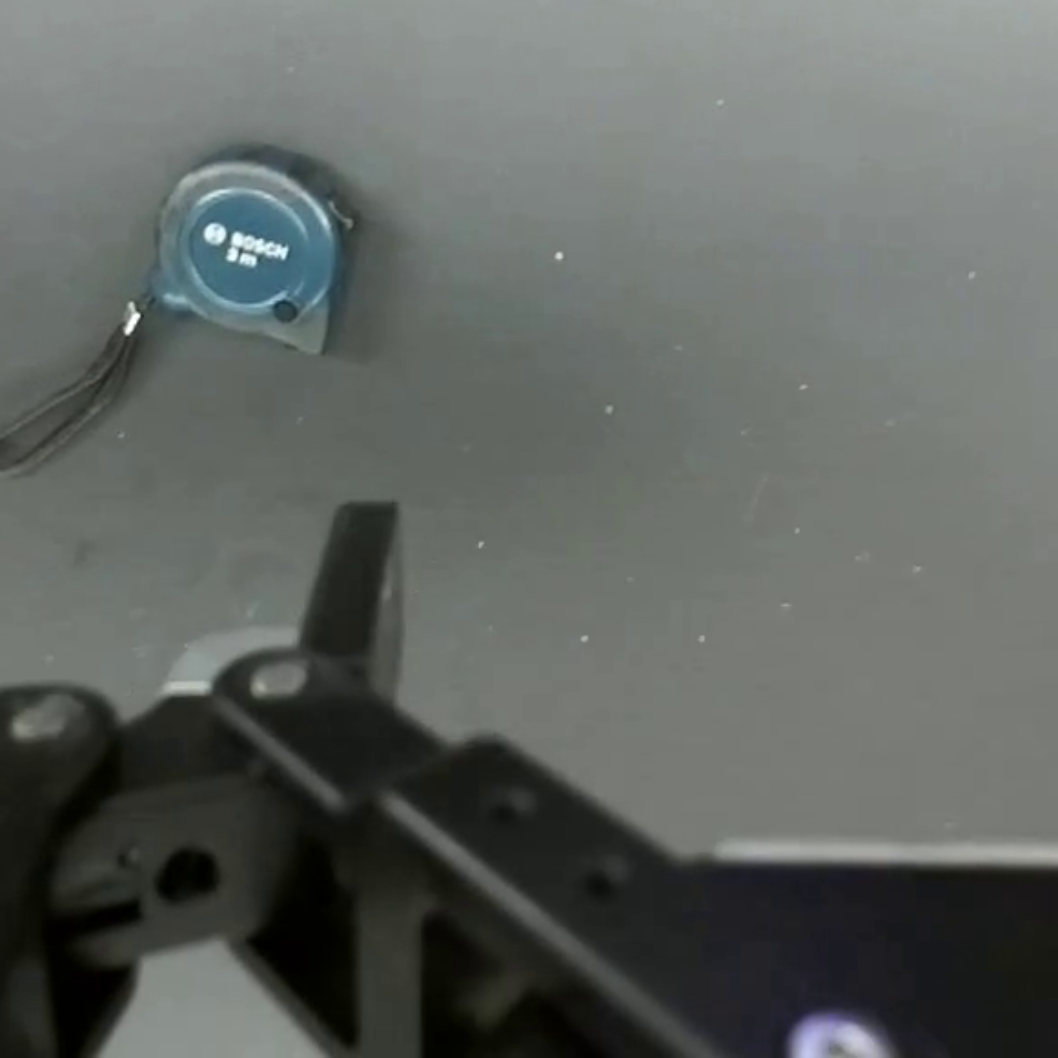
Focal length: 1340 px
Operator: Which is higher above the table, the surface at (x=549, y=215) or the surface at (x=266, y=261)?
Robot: the surface at (x=266, y=261)
